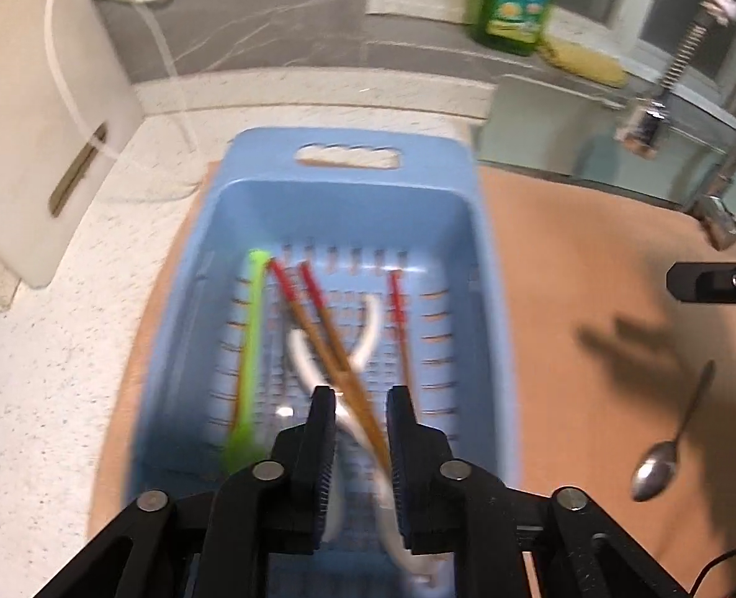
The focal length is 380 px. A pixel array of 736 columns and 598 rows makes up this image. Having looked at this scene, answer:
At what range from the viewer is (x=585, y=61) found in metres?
0.371

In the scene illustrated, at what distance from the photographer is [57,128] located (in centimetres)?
25.4

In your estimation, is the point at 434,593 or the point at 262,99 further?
the point at 262,99

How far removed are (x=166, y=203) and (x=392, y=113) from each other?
27.5 centimetres

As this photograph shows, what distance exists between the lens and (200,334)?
0.691 ft

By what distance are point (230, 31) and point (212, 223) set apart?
0.930ft

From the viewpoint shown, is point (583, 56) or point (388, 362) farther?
point (583, 56)

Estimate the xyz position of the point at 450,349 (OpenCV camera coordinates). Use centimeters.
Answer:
(5.6, 3.4, 25.3)

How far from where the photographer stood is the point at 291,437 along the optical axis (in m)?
0.092

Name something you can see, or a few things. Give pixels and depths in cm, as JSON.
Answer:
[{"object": "metal spoon", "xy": [656, 473], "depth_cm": 19.6}, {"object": "green utensil", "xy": [248, 345], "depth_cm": 24.8}, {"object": "blue basket", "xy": [250, 196], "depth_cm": 24.5}, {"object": "orange mat", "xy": [584, 258], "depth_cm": 28.9}]

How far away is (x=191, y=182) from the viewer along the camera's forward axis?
1.120ft

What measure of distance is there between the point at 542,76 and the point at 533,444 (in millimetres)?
412

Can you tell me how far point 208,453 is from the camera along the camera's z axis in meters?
0.207

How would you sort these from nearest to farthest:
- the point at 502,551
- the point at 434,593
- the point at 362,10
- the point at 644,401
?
the point at 502,551 < the point at 434,593 < the point at 644,401 < the point at 362,10

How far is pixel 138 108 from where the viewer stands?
382 mm

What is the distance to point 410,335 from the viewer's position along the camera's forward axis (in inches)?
10.47

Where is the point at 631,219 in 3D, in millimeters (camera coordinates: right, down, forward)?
(271, -81, 319)

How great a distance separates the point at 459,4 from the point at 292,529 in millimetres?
573
